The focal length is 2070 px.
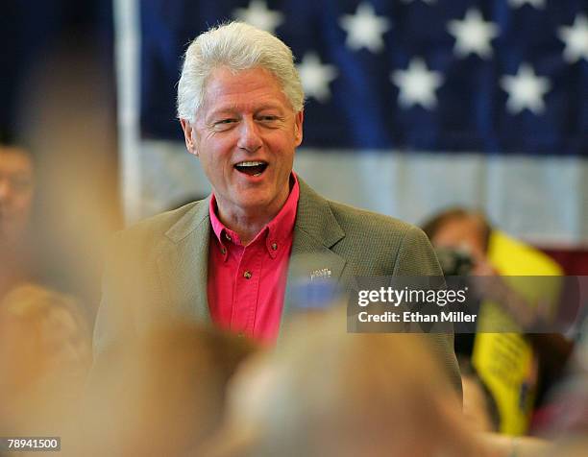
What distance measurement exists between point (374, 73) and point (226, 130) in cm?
424

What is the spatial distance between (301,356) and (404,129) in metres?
6.64

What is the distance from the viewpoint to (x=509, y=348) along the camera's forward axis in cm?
611

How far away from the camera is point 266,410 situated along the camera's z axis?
142cm

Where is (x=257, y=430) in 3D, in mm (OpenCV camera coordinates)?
(-26, 142, 1449)

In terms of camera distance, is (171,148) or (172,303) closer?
(172,303)

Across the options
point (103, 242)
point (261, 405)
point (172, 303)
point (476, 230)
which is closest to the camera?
point (261, 405)

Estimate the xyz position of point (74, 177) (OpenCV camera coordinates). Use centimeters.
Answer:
(-26, -6, 247)

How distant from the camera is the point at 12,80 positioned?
771 cm

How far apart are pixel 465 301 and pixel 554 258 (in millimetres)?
4413

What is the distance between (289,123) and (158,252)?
1.14 ft

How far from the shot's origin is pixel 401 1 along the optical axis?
8.05 meters

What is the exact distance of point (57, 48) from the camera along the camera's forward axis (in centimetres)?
784

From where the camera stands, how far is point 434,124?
8.02 meters

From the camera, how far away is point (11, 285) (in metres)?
2.03

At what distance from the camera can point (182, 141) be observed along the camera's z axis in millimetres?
7949

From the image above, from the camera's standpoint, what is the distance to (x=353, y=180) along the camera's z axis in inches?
316

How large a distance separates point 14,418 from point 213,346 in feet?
1.09

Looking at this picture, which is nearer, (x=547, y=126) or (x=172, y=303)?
(x=172, y=303)

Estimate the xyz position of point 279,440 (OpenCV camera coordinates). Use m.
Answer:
(-0.01, 0.15, 1.45)

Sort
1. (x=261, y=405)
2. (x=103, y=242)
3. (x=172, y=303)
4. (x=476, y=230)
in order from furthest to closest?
1. (x=476, y=230)
2. (x=172, y=303)
3. (x=103, y=242)
4. (x=261, y=405)

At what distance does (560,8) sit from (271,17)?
114 centimetres

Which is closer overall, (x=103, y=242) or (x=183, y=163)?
(x=103, y=242)
